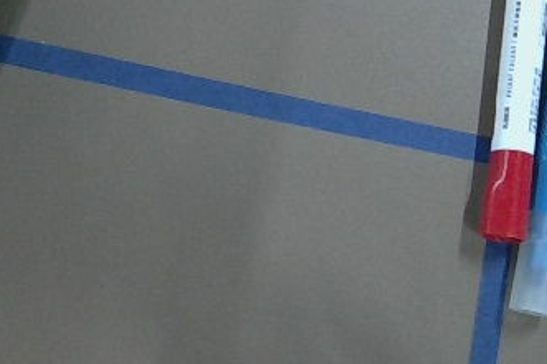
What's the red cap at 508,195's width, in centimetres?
around 1.5 cm
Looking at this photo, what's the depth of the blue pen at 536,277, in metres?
around 0.266 m
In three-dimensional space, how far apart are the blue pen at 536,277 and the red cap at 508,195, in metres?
around 0.030 m
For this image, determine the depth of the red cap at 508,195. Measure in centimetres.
around 26.8 cm
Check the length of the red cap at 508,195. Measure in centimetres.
around 3.2 cm
